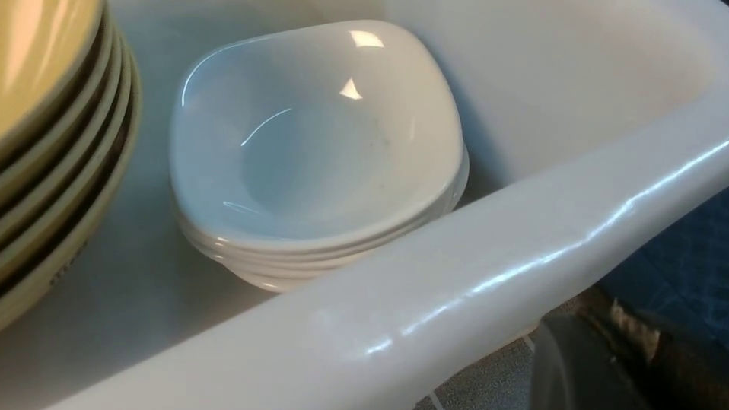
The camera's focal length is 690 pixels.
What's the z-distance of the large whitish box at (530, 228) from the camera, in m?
0.16 m
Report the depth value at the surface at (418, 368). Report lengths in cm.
15 cm
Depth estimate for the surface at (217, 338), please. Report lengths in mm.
148 mm
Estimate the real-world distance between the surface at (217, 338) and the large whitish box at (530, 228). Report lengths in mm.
75 mm
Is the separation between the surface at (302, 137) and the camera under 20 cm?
nope
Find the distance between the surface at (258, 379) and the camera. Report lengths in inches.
6 in
